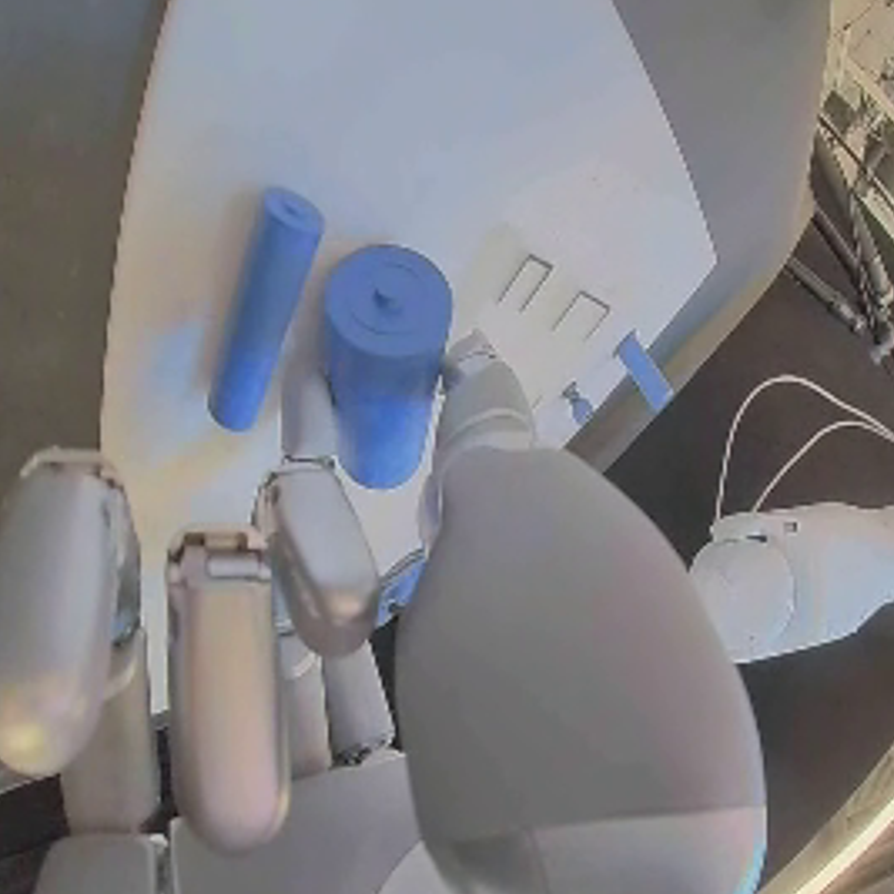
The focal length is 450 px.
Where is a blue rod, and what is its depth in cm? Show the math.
Location: (266, 303)
Edges: (222, 428), (300, 196)
Size in pixels = √((300 - 222)² + (428 - 196)²) = 245 px
True size ≈ 5.0 cm
Depth = focal length × true size / size in pixels = 450 × 5.0 / 245 = 9.2 cm
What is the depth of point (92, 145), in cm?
6.1
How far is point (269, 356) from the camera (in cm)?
10.0
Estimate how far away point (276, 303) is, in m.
0.091
